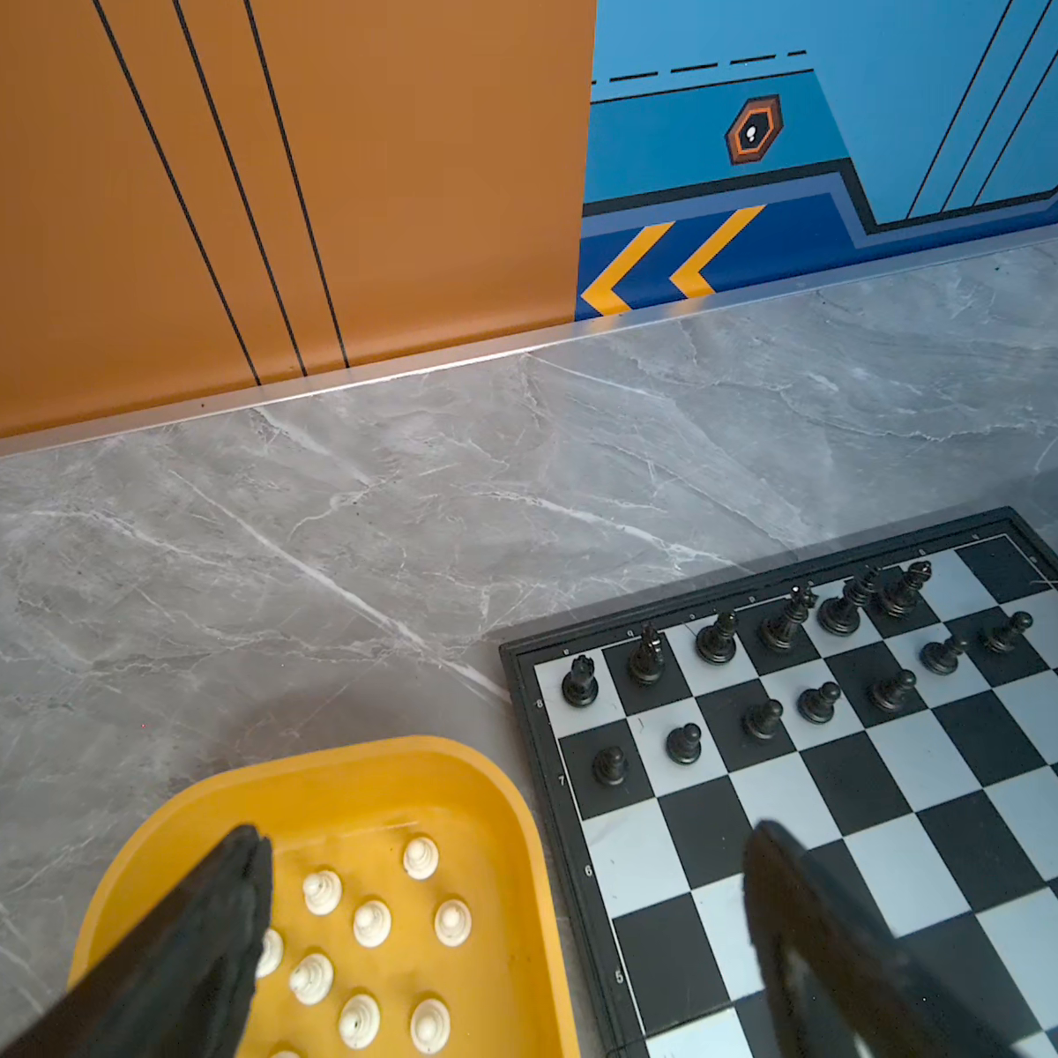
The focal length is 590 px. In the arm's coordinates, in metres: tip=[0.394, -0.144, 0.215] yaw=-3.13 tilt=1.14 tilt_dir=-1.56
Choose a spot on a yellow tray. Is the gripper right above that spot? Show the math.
Yellow tray: at (510, 798)
Spot straight below the gripper: (507, 964)
Error right in the image ≈ 0.003 m
Error up in the image ≈ 0.044 m
Image right, in the arm's axes = (cos(yaw), sin(yaw)) = (cos(-3.13), sin(-3.13)) = (-1.000, -0.012)
Image up, in the arm's axes = (-sin(yaw), cos(yaw)) = (0.012, -1.000)
Move = error right × image right + error up × image up = 0.003 × (-1.000, -0.012) + 0.044 × (0.012, -1.000) = (-0.002, -0.044) m
Goal = tip + move = (0.394, -0.144) + (-0.002, -0.044) = (0.392, -0.188) m
Length of the move = √((-0.002)² + (-0.044)²) = 0.044 m
Lined up (within 0.02 m)? 0.044 ≥ 0.02, so no
